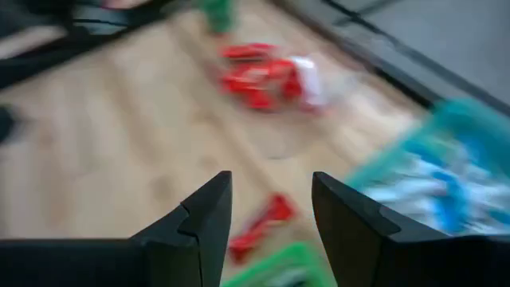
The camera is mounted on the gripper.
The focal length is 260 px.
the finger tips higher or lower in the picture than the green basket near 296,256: higher
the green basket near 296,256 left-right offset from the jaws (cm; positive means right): 2.5
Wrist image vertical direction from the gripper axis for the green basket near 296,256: down
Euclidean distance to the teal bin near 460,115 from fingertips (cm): 26.7
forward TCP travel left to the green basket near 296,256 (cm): 7.3
